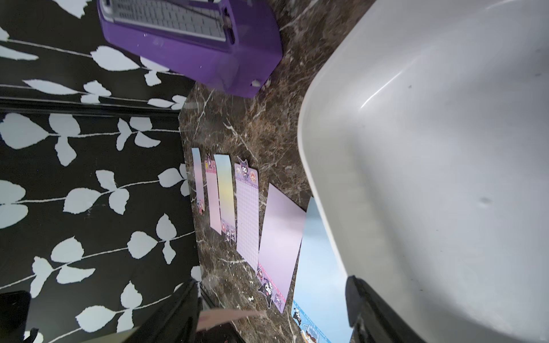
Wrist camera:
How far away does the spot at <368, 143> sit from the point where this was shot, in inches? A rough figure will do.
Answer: 7 in
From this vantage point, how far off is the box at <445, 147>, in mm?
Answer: 144 mm
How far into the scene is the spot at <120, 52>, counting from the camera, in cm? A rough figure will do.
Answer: 49 cm
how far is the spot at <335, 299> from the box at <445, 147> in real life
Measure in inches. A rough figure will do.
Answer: 8 in
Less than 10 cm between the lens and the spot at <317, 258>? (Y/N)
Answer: N
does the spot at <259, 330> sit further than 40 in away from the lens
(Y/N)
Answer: N
